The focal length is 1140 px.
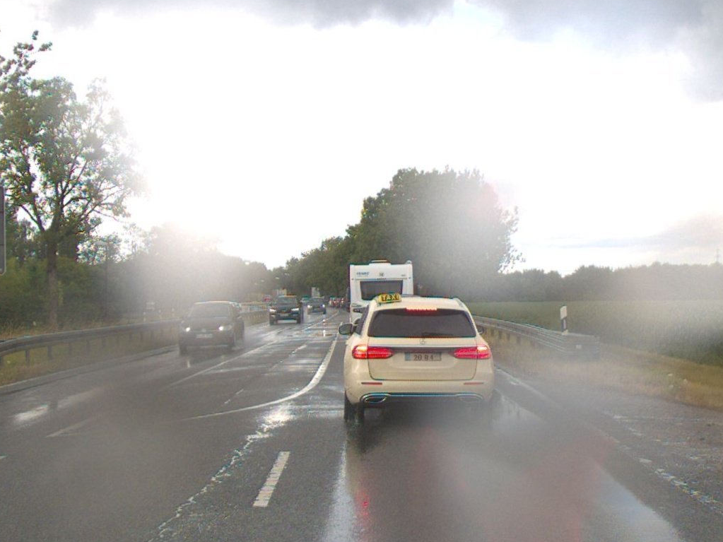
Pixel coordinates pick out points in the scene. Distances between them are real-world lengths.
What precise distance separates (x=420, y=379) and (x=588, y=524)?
222 inches

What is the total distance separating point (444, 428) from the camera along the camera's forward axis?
1311cm

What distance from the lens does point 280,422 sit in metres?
14.0

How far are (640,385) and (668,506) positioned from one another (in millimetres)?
10065

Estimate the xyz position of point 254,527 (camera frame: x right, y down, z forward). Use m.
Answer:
(-0.71, 1.63, 7.63)

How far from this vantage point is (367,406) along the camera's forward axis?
1377 centimetres

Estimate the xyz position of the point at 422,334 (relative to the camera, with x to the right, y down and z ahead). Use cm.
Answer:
(70, 70, 1308)

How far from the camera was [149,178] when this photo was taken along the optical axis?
48.2 m

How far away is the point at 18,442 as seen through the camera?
12736 mm

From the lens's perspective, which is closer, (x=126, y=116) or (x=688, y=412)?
(x=688, y=412)

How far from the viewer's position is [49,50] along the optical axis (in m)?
35.9

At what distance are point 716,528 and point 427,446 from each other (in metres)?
4.65

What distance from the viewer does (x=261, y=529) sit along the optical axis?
742cm

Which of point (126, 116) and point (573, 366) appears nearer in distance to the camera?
point (573, 366)

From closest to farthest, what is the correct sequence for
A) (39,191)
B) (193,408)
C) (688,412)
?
(688,412) < (193,408) < (39,191)

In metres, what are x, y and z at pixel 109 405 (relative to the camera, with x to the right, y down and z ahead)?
(-3.73, 1.91, 17.24)

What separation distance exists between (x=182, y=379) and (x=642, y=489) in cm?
1412

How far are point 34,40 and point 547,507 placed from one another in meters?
30.9

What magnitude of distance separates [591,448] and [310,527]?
4.56m

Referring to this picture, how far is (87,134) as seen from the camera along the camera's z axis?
1990 inches

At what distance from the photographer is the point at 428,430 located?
13.0 m

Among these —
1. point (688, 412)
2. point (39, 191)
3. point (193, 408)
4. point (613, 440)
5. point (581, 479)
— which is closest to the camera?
point (581, 479)

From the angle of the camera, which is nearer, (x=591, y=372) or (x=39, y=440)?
(x=39, y=440)
